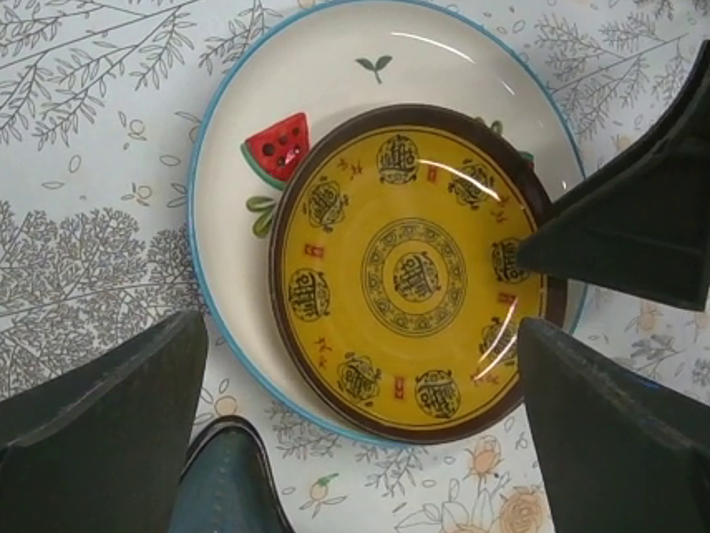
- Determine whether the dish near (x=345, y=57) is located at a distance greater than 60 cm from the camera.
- no
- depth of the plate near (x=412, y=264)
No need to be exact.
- 30 cm
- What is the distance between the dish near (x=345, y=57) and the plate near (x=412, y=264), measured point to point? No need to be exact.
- 10 cm
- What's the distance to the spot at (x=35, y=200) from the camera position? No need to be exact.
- 26 cm
